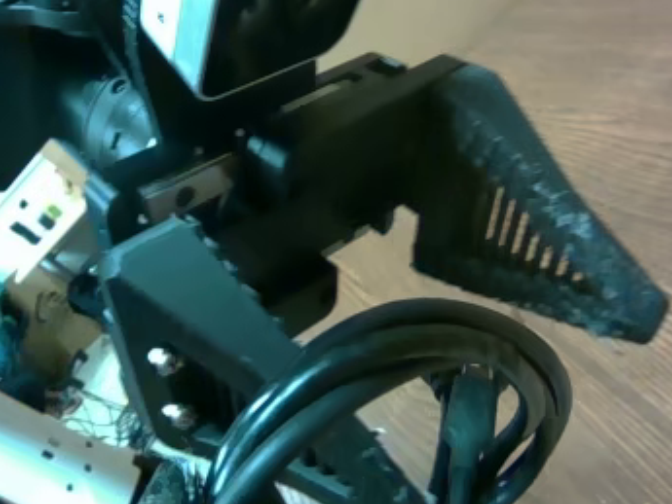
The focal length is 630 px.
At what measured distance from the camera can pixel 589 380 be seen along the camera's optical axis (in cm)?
47.2

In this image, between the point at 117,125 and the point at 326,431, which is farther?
the point at 117,125

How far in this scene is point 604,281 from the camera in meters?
0.159

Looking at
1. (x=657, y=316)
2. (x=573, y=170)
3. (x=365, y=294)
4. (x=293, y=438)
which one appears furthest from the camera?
(x=365, y=294)

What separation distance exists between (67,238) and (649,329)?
3898mm

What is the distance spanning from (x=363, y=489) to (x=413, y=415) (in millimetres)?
449

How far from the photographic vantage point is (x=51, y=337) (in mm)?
3732

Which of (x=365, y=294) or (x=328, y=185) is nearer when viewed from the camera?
(x=328, y=185)

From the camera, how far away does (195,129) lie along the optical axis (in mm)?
158

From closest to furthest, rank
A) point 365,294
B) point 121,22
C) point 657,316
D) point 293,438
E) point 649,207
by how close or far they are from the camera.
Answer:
point 293,438, point 657,316, point 121,22, point 649,207, point 365,294

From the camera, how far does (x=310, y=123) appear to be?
0.161m

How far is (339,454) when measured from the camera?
11.9 cm

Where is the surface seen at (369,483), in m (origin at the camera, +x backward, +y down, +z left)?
(-0.119, 0.043, -0.006)

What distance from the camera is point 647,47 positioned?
2.294 feet

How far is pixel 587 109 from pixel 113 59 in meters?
0.607

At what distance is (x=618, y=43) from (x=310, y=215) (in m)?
0.675

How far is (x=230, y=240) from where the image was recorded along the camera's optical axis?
0.169 m

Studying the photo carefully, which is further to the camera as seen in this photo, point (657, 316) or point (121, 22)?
point (121, 22)

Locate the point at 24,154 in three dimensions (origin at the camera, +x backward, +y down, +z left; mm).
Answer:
(-217, -36, 114)

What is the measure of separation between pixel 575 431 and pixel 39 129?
15.35 inches

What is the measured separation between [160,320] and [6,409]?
35.1cm

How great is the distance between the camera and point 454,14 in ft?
3.222

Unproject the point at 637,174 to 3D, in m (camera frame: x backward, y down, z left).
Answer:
(-0.582, -0.065, -0.250)
